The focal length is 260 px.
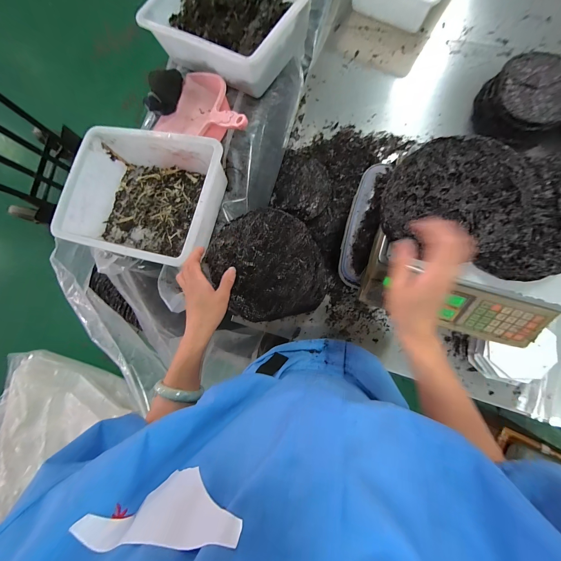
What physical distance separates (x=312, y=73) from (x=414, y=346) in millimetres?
885

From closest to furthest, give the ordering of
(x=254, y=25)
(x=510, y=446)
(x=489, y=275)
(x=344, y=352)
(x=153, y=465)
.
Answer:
(x=153, y=465)
(x=489, y=275)
(x=344, y=352)
(x=254, y=25)
(x=510, y=446)

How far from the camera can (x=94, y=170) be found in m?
0.633

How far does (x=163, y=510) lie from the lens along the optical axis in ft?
0.611

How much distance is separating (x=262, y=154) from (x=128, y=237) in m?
0.409

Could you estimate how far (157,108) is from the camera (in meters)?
0.672

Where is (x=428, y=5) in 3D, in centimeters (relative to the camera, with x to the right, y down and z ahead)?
(39.4, -73.3, 68.6)

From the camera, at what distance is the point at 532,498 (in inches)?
9.08

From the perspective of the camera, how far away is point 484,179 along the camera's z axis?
39.9 centimetres

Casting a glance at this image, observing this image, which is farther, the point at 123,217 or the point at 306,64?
the point at 306,64

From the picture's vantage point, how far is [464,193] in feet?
1.322

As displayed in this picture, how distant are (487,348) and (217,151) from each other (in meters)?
0.766

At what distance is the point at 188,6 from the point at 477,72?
82.1 centimetres

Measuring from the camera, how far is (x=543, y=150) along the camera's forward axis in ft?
2.436

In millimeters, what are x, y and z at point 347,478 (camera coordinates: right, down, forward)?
(48, 143, 186)

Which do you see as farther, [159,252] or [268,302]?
[159,252]

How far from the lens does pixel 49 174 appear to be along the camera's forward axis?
4.634ft

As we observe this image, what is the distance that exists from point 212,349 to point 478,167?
2.300ft

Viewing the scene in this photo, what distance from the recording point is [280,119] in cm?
69.9

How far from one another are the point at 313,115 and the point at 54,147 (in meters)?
1.468

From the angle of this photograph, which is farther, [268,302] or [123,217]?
[123,217]

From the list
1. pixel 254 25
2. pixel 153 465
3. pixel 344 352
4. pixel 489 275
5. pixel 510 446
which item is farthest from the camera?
pixel 510 446

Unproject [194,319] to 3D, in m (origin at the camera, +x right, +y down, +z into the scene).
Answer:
(-0.131, 0.060, 0.394)
